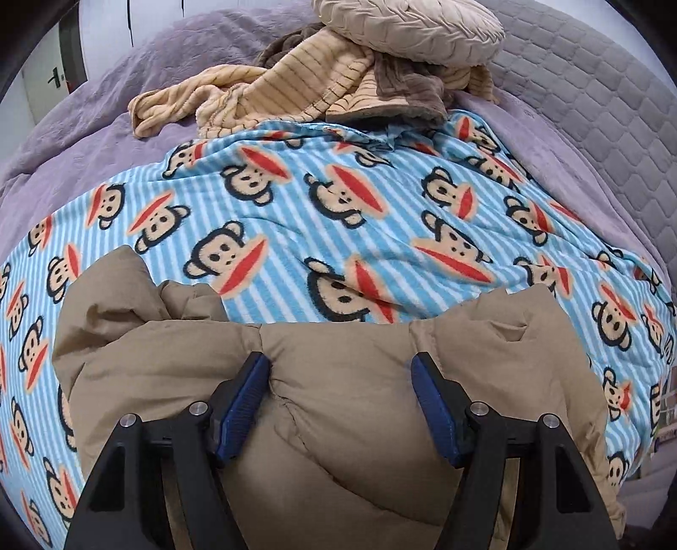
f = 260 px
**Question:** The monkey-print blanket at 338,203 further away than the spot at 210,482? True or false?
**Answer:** true

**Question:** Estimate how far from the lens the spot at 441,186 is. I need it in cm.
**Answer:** 28.8 centimeters

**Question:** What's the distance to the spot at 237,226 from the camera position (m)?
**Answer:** 0.237 meters

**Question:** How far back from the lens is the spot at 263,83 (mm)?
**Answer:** 294 millimeters

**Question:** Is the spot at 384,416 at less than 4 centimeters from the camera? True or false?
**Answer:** false

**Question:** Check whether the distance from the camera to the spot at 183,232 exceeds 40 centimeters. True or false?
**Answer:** false

